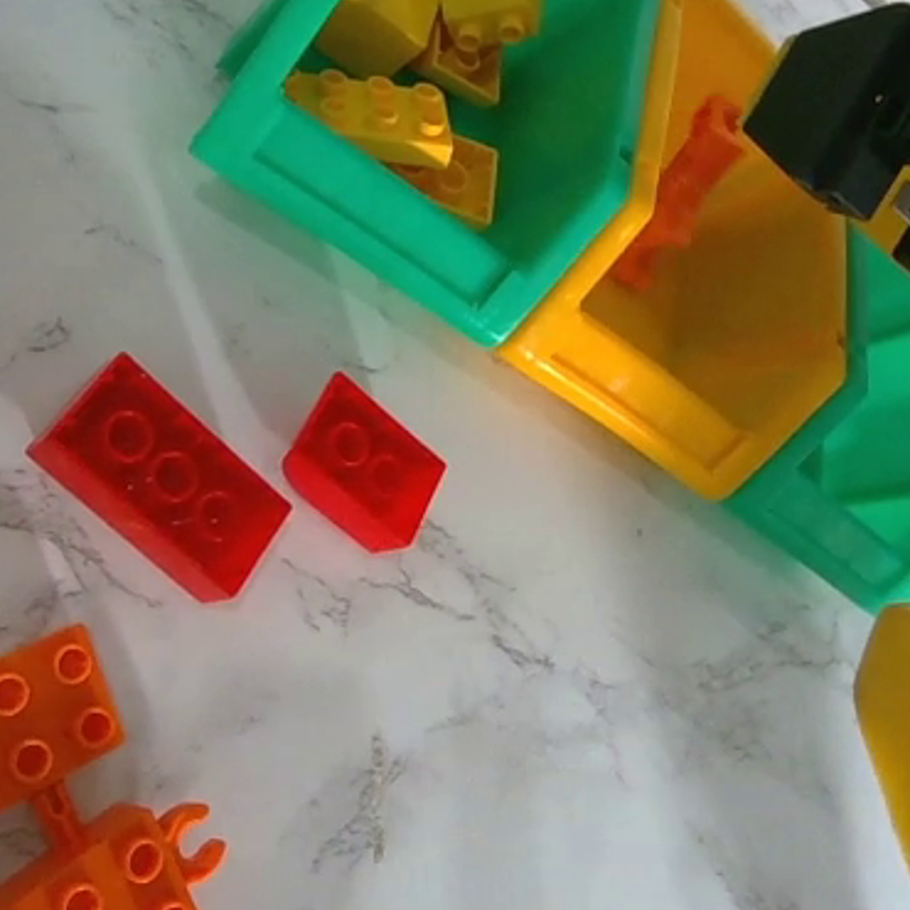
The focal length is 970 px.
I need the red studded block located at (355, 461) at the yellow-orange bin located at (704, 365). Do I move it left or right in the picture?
Right

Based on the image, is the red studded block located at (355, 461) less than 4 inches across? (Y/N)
Y

